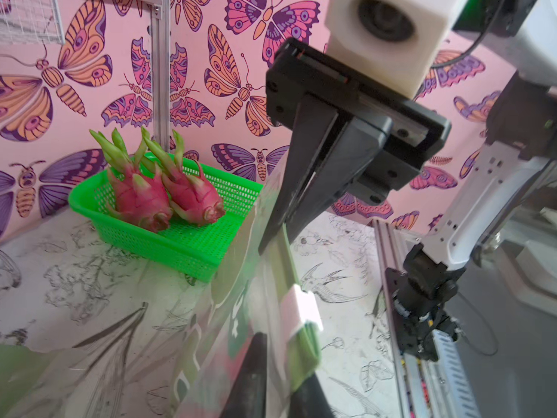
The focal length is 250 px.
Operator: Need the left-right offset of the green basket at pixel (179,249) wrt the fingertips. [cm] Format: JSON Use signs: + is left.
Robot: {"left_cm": 15.8}
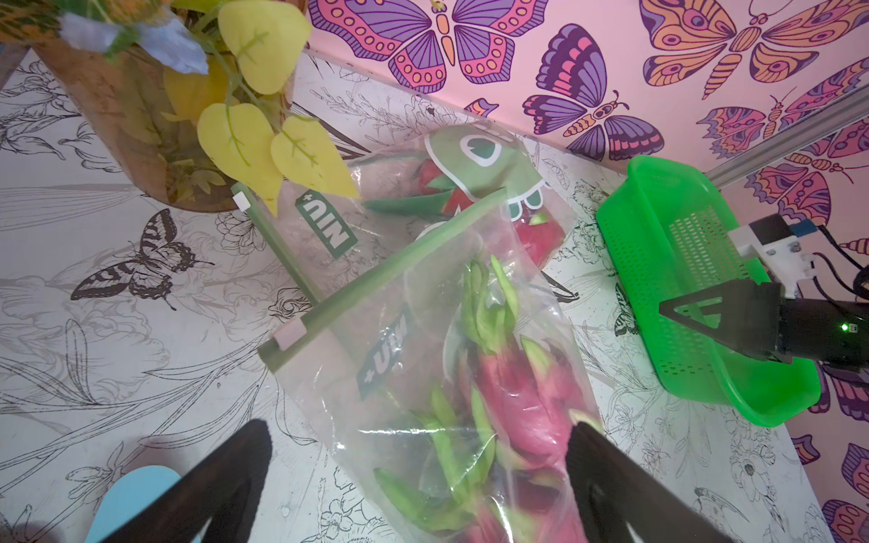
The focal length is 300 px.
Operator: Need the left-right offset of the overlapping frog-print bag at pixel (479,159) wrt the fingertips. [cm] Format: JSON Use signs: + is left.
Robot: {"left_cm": -6.0}
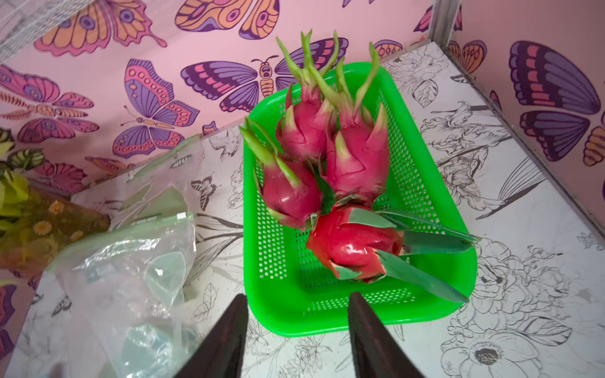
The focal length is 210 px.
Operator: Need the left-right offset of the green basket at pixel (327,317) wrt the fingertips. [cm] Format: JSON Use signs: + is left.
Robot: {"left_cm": -3.4}
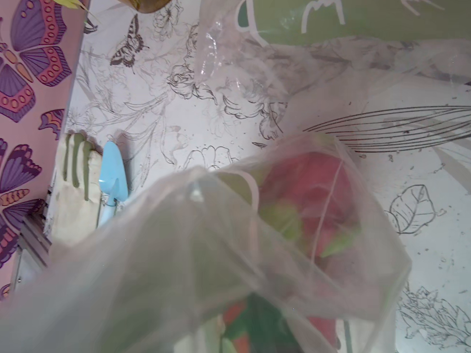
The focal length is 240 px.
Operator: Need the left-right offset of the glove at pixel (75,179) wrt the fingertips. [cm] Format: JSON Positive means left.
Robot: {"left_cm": 25.1}
